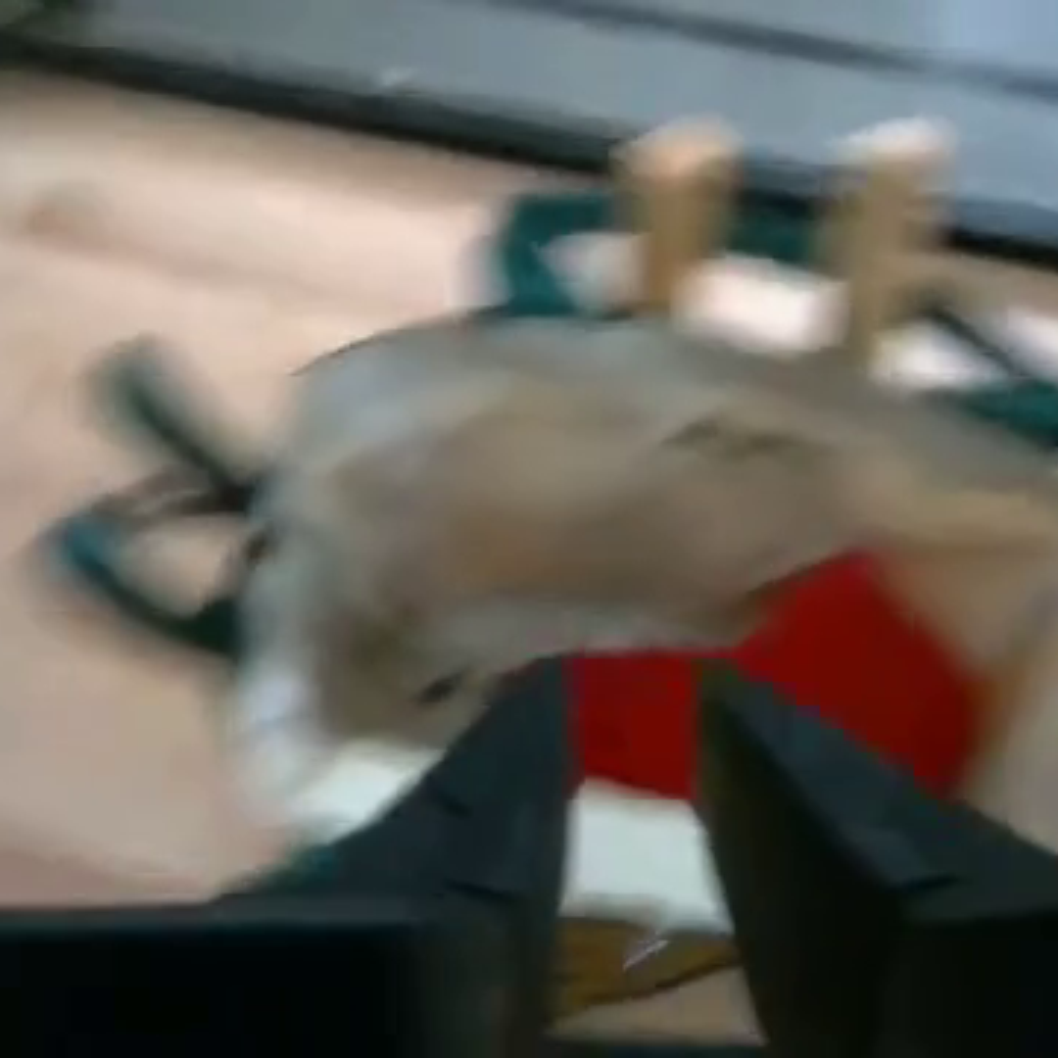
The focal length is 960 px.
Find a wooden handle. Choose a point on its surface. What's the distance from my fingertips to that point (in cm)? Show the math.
Where the fingertips would meet: pixel (648, 693), depth: about 10.9 cm
Wooden handle: pixel (880, 224), depth: about 18.8 cm
Forward = object depth - fingertip depth = 18.8 - 10.9 = 7.9 cm
Right of the fingertips: about 5.3 cm
Down from the fingertips: about -7.9 cm
Distance = sqrt(forward^2 + right^2 + down^2) = sqrt(7.9^2 + 5.3^2 + (-7.9)^2) = 12.4 cm
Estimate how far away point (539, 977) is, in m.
0.076
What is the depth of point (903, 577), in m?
0.234
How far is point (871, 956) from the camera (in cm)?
6.2
